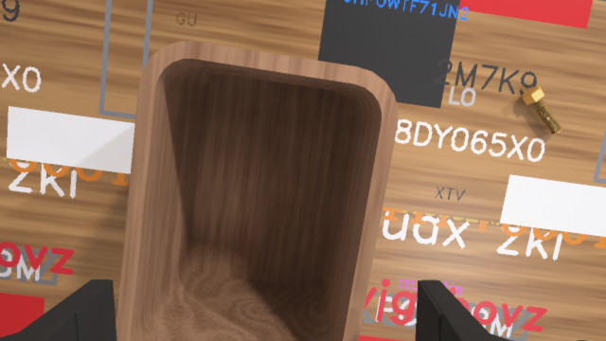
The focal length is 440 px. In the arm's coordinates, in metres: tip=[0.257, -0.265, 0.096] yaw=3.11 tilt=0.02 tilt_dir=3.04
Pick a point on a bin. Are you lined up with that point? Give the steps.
Bin: at (253, 196)
Going straight down, the gripper lands at: (277, 229)
Offset right in the picture ≈ -0.012 m
Offset up in the picture ≈ 0.017 m
Picture right, in the arm's axes = (cos(yaw), sin(yaw)) = (cos(3.11), sin(3.11)) = (-1.000, 0.032)
Picture up, in the arm's axes = (-sin(yaw), cos(yaw)) = (-0.032, -1.000)
Move = offset right · picture right + offset up · picture up = -0.012 · (-1.000, 0.032) + 0.017 · (-0.032, -1.000) = (0.011, -0.017) m
Target = tip + move = (0.257, -0.265) + (0.011, -0.017) = (0.268, -0.282) m
Length of the move = √(0.011² + (-0.017)²) = 0.02025 m
Lined up (within 0.02 m)? 0.02025 ≥ 0.02, so no
